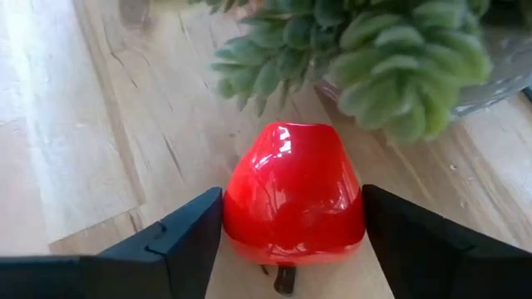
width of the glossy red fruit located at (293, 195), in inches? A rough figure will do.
Just about 2 in.
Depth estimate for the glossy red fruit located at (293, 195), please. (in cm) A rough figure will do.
9 cm, roughly.
